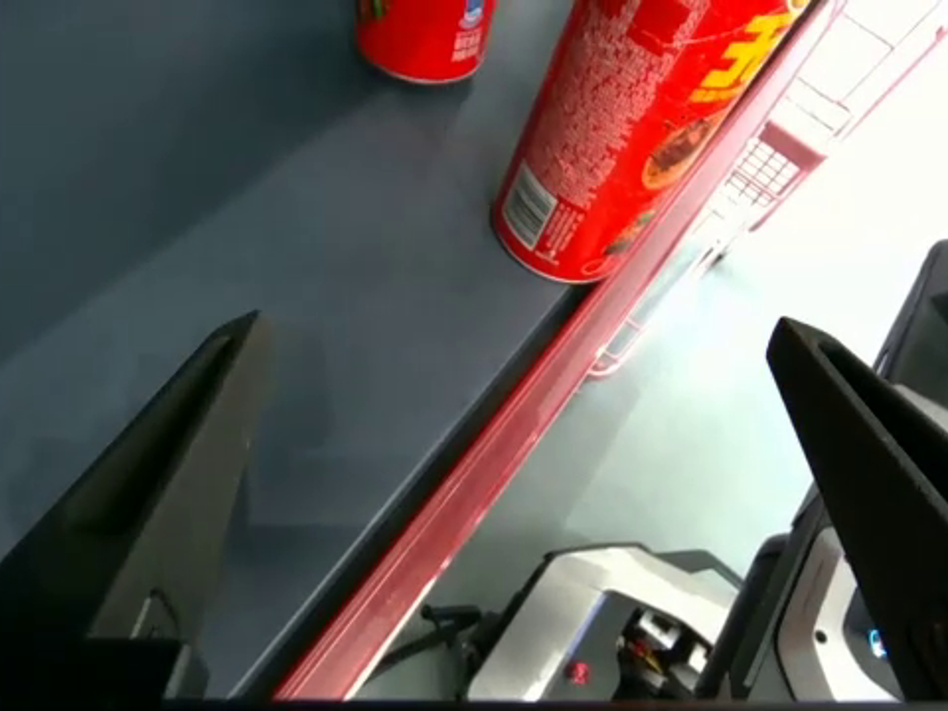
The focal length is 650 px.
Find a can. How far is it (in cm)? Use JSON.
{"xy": [658, 60], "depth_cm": 20.1}
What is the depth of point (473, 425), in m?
0.256
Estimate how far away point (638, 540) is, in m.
1.248
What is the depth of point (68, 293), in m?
0.243
